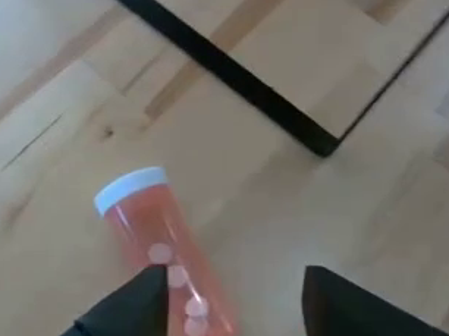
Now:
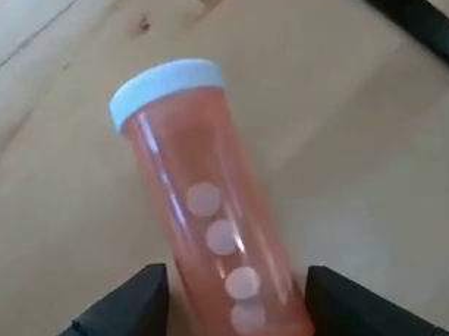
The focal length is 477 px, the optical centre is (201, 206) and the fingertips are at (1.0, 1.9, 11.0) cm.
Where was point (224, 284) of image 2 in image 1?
[180, 305]
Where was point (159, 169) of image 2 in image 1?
[131, 238]
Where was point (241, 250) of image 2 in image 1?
[189, 284]
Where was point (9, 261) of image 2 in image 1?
[20, 299]
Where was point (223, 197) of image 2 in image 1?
[174, 252]
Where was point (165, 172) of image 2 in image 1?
[135, 239]
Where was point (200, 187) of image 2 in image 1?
[157, 245]
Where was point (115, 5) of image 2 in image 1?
[89, 118]
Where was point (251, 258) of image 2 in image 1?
[197, 290]
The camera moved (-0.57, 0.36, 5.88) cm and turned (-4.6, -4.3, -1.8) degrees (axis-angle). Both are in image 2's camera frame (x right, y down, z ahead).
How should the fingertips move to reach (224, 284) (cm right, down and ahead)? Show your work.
In image 1: (180, 305)
Lens distortion: small
With the camera's turn undone = (180, 305) rotated by (4.6, 4.3, 1.8) degrees = (213, 265)
Parallax in y = 265 - 284 = -19 px
Pixels from centre = 265 - 206 = 59 px
Depth = (focal length * move down - pixels from centre * move ahead) / parallax = (477 * 0.36 - 59 * 5.88) / (-19) = (171.72 - 346.92) / (-19) = -175.2 / (-19) = 9.2 cm
Right of the camera = (x - centre x) * depth / focal length = (224 - 201) * 9.2 / 477 = 0.4 cm
Down from the camera = (y - centre y) * depth / focal length = (284 - 206) * 9.2 / 477 = 1.5 cm
From the fingertips = (right, down, depth) - fingertips = (0.4, 1.5, 9.2) - (1.0, 1.9, 11.0) = (-0.6, -0.4, -1.8) cm
Between the fingers? yes
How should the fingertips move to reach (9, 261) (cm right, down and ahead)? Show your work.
In image 1: (20, 299)
Lens distortion: small
With the camera's turn undone = (20, 299) rotated by (4.6, 4.3, 1.8) degrees = (60, 253)
Parallax in x = 60 - 9 = 51 px
Pixels from centre = 60 - 201 = -141 px
Depth = (focal length * move right - pixels from centre * move ahead) / parallax = (477 * (-0.57) - (-141) * 5.88) / 51 = (-271.89 - (-829.08)) / 51 = 557.19 / 51 = 10.9 cm
Right of the camera = (x - centre x) * depth / focal length = (9 - 201) * 10.9 / 477 = -4.4 cm
Down from the camera = (y - centre y) * depth / focal length = (261 - 206) * 10.9 / 477 = 1.3 cm
From the fingertips = (right, down, depth) - fingertips = (-4.4, 1.3, 10.9) - (1.0, 1.9, 11.0) = (-5.4, -0.6, -0.1) cm
Between the fingers? no
